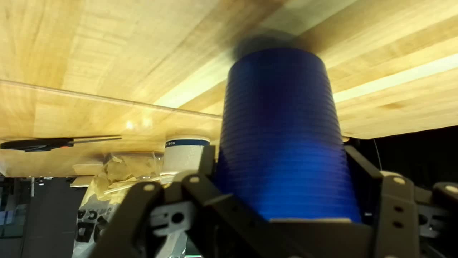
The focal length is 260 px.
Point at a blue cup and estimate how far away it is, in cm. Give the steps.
Location: (280, 118)
Edges: (222, 128), (340, 130)
Span in the image = sqrt((340 - 222)^2 + (130 - 128)^2) = 118 px
True span ≈ 6.7 cm
Distance = focal length * true span / span in the image = 260 * 6.7 / 118 = 14.8 cm
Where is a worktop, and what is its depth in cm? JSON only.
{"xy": [125, 46], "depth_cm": 16.2}
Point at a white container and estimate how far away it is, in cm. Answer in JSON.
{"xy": [184, 156], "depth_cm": 42.8}
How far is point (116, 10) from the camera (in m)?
0.130
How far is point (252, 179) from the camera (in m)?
0.123
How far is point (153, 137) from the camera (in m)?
0.443
